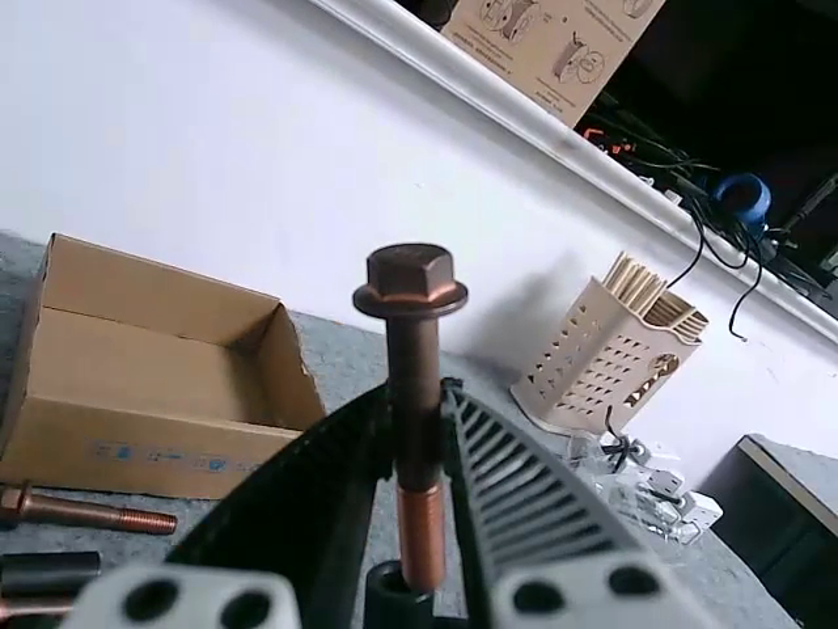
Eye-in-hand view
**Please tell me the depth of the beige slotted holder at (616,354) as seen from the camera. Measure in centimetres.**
66.2 centimetres.

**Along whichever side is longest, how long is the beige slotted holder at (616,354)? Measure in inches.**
9.1 inches.

